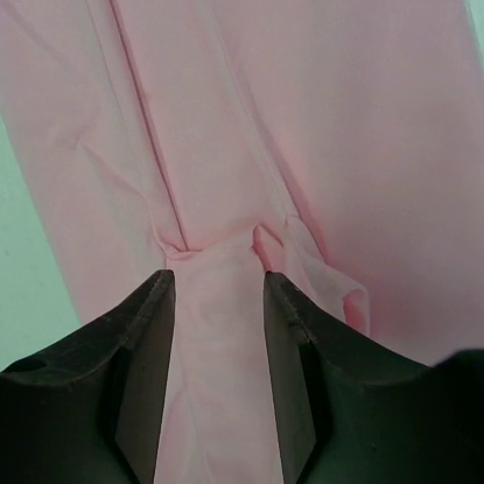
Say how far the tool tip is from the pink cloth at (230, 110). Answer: Estimated at 4.4 inches.
